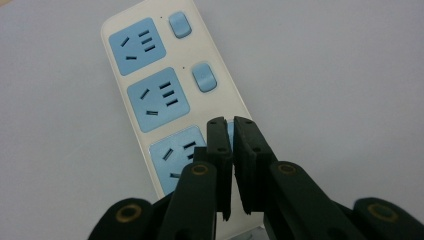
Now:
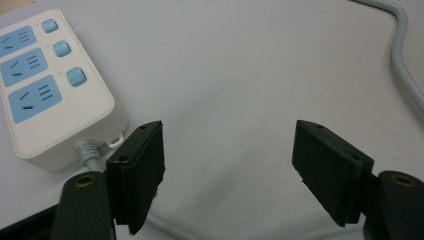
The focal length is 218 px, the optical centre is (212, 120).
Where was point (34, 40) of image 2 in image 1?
[162, 51]
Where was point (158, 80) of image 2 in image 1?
[318, 133]
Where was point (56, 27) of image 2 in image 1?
[189, 29]
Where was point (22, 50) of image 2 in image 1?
[150, 68]
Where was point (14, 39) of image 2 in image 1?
[136, 43]
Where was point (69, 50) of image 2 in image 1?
[216, 84]
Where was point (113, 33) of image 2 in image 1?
[249, 27]
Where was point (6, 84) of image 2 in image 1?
[142, 128]
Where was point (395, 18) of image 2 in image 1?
out of view
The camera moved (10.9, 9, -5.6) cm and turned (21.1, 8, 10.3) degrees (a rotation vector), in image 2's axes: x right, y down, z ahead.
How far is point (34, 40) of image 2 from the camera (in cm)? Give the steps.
In image 1: (162, 51)
Lens distortion: small
Without the rotation = (162, 51) rotated by (-21.1, -8, -10.3) degrees = (127, 145)
Disparity in y = 145 - 40 = 105 px
Pixels from centre = 145 - 120 = 25 px
Depth = (focal length * move down - pixels from centre * move ahead) / disparity = (218 * 9 - 25 * (-5.6)) / 105 = (1962 - (-140)) / 105 = 2102 / 105 = 20.0 cm
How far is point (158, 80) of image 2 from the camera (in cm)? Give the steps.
In image 1: (318, 133)
Lens distortion: small
Without the rotation = (318, 133) rotated by (-21.1, -8, -10.3) degrees = (297, 198)
Disparity in x = 297 - 158 = 139 px
Pixels from centre = 297 - 212 = 85 px
Depth = (focal length * move right - pixels from centre * move ahead) / disparity = (218 * 10.9 - 85 * (-5.6)) / 139 = (2376.2 - (-476)) / 139 = 2852.2 / 139 = 20.5 cm
